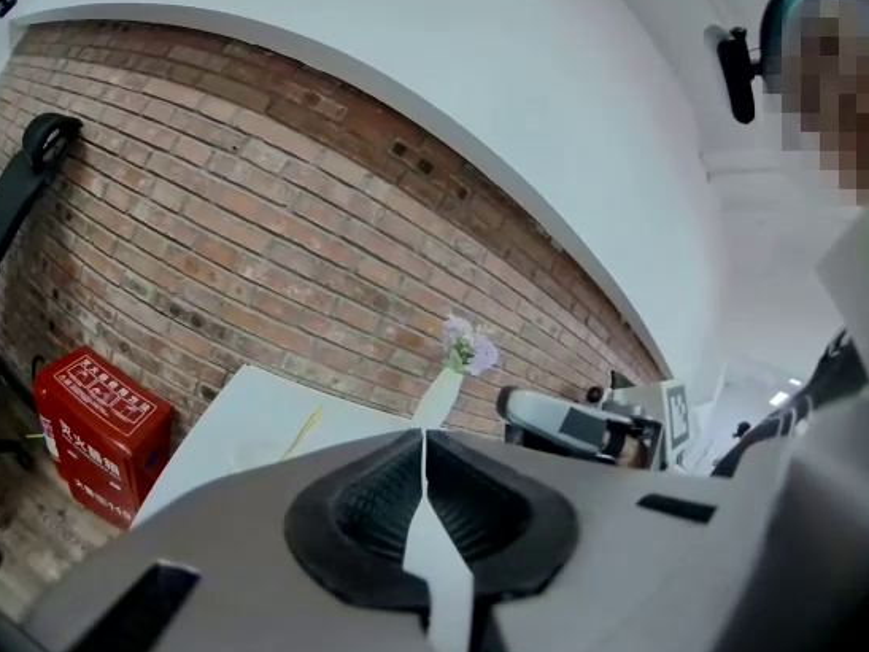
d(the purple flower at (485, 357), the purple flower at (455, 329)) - 9.2 centimetres
